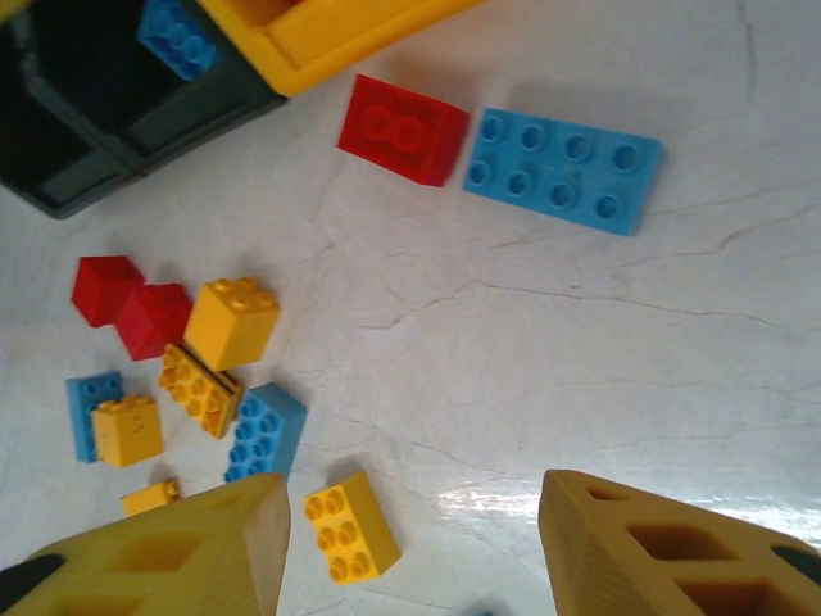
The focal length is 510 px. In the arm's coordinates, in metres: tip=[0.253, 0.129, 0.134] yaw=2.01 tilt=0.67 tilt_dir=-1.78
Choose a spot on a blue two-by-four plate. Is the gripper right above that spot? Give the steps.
Blue two-by-four plate: pixel (565, 170)
Spot straight below the gripper: (582, 377)
Offset right in the image ≈ -0.001 m
Offset up in the image ≈ 0.076 m
Image right, in the arm's axes = (cos(yaw), sin(yaw)) = (cos(2.01), sin(2.01)) = (-0.425, 0.905)
Image up, in the arm's axes = (-sin(yaw), cos(yaw)) = (-0.905, -0.425)
Move = offset right * image right + offset up * image up = -0.001 * (-0.425, 0.905) + 0.076 * (-0.905, -0.425) = (-0.068, -0.033) m
New position = tip + move = (0.253, 0.129) + (-0.068, -0.033) = (0.185, 0.096) m
Distance to move = sqrt((-0.068)^2 + (-0.033)^2) = 0.076 m
Lined up (within 0.02 m)? 0.076 >= 0.02, so no
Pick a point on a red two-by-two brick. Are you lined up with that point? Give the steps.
Red two-by-two brick: pixel (404, 128)
Spot straight below the gripper: (582, 377)
Offset right in the image ≈ -0.065 m
Offset up in the image ≈ 0.100 m
Image right, in the arm's axes = (cos(yaw), sin(yaw)) = (cos(2.01), sin(2.01)) = (-0.425, 0.905)
Image up, in the arm's axes = (-sin(yaw), cos(yaw)) = (-0.905, -0.425)
Move = offset right * image right + offset up * image up = -0.065 * (-0.425, 0.905) + 0.100 * (-0.905, -0.425) = (-0.063, -0.101) m
New position = tip + move = (0.253, 0.129) + (-0.063, -0.101) = (0.190, 0.028) m
Distance to move = sqrt((-0.063)^2 + (-0.101)^2) = 0.119 m
Lined up (within 0.02 m)? 0.119 >= 0.02, so no
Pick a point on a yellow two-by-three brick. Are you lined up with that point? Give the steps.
Yellow two-by-three brick: pixel (349, 526)
Spot straight below the gripper: (582, 377)
Offset right in the image ≈ -0.108 m
Offset up in the image ≈ -0.083 m
Image right, in the arm's axes = (cos(yaw), sin(yaw)) = (cos(2.01), sin(2.01)) = (-0.425, 0.905)
Image up, in the arm's axes = (-sin(yaw), cos(yaw)) = (-0.905, -0.425)
Move = offset right * image right + offset up * image up = -0.108 * (-0.425, 0.905) + (-0.083) * (-0.905, -0.425) = (0.121, -0.062) m
New position = tip + move = (0.253, 0.129) + (0.121, -0.062) = (0.374, 0.067) m
Distance to move = sqrt(0.121^2 + (-0.062)^2) = 0.136 m
Lined up (within 0.02 m)? 0.136 >= 0.02, so no
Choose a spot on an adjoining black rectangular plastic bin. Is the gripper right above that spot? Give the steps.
Adjoining black rectangular plastic bin: pixel (77, 168)
Spot straight below the gripper: (582, 377)
Offset right in the image ≈ -0.295 m
Offset up in the image ≈ 0.110 m
Image right, in the arm's axes = (cos(yaw), sin(yaw)) = (cos(2.01), sin(2.01)) = (-0.425, 0.905)
Image up, in the arm's axes = (-sin(yaw), cos(yaw)) = (-0.905, -0.425)
Move = offset right * image right + offset up * image up = -0.295 * (-0.425, 0.905) + 0.110 * (-0.905, -0.425) = (0.026, -0.314) m
New position = tip + move = (0.253, 0.129) + (0.026, -0.314) = (0.279, -0.185) m
Distance to move = sqrt(0.026^2 + (-0.314)^2) = 0.315 m
Lined up (within 0.02 m)? 0.315 >= 0.02, so no
